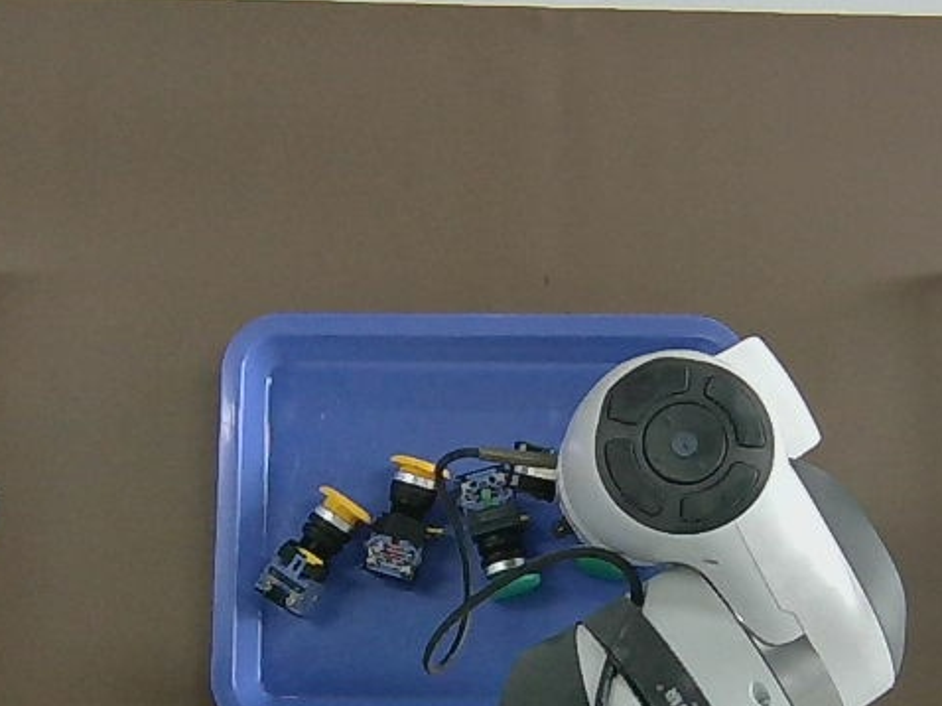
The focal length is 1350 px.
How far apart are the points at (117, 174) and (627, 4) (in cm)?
36.7
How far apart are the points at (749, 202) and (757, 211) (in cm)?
1.0
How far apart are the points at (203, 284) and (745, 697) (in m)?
0.521
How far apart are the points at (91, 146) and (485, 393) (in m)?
0.316
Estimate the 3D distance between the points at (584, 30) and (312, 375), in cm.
30.4
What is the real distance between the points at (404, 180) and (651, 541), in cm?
47.5
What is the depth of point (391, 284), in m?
0.899
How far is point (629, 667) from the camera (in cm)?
55.0
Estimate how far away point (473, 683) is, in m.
0.864
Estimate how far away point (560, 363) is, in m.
0.893
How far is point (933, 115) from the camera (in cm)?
92.5
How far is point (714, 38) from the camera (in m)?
0.926
